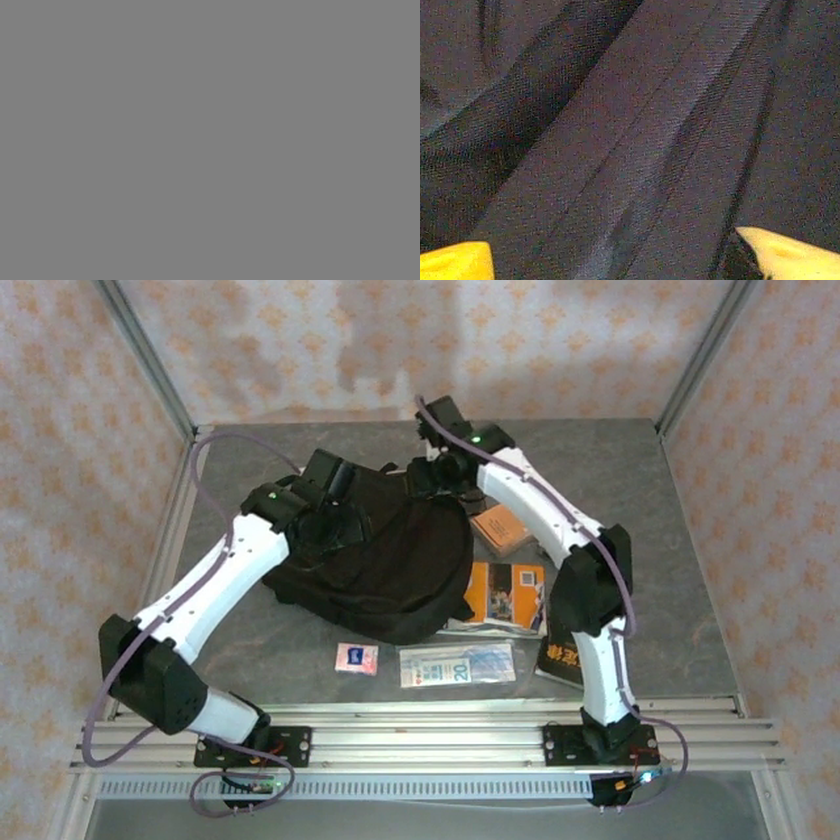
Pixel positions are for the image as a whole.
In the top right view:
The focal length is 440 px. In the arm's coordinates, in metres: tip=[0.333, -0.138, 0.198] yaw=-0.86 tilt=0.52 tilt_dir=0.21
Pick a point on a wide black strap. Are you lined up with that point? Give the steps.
Wide black strap: at (632, 144)
Going straight down, the gripper lands at: (571, 200)
Error right in the image ≈ 0.021 m
Error up in the image ≈ 0.016 m
Image right, in the arm's axes = (cos(yaw), sin(yaw)) = (cos(-0.86), sin(-0.86)) = (0.652, -0.758)
Image up, in the arm's axes = (-sin(yaw), cos(yaw)) = (0.758, 0.652)
Move = error right × image right + error up × image up = 0.021 × (0.652, -0.758) + 0.016 × (0.758, 0.652) = (0.026, -0.005) m
New position = tip + move = (0.333, -0.138) + (0.026, -0.005) = (0.359, -0.143) m
Length of the move = √(0.026² + (-0.005)²) = 0.026 m
Lined up (within 0.02 m)? 0.026 ≥ 0.02, so no
